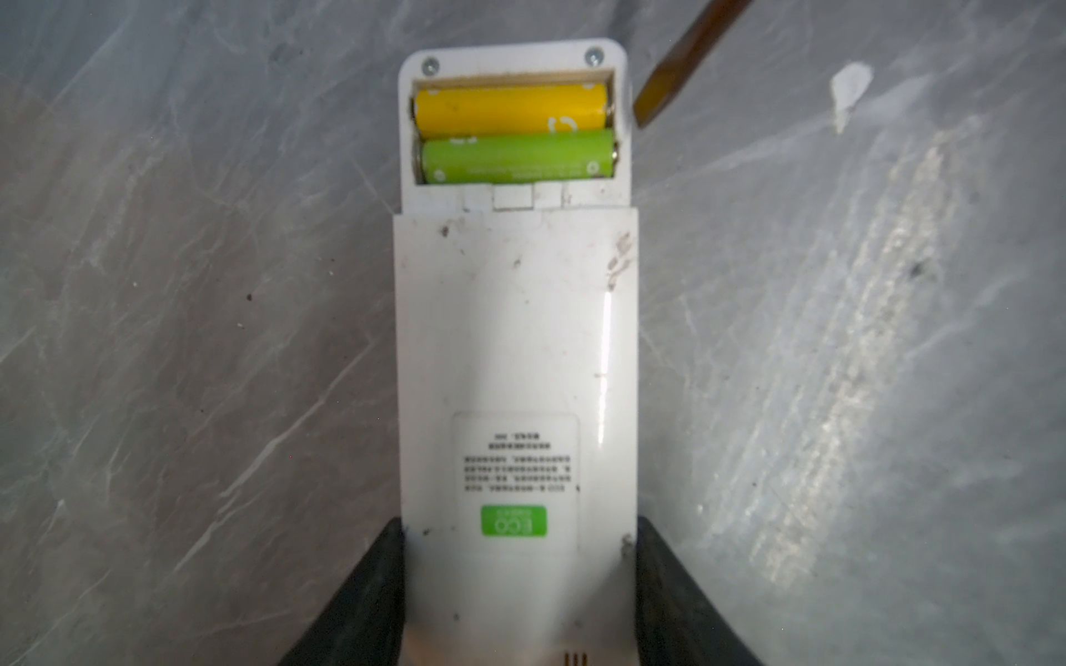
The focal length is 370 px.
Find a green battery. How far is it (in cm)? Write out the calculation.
Position in the image: (519, 158)
Edge pixels: (421, 164), (615, 152)
Span in the image = √((615 − 421)² + (164 − 152)²) = 194 px
Actual span ≈ 4.4 cm
Depth = focal length × actual span ÷ span in the image = 370 × 4.4 ÷ 194 = 8.4 cm
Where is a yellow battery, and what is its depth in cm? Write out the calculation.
Position in the image: (519, 109)
Edge pixels: (415, 114), (607, 108)
Span in the image = √((607 − 415)² + (114 − 108)²) = 192 px
Actual span ≈ 4.3 cm
Depth = focal length × actual span ÷ span in the image = 370 × 4.3 ÷ 192 = 8.3 cm
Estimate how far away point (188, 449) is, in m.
0.14
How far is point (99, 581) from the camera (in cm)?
15.5
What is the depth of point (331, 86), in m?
0.12
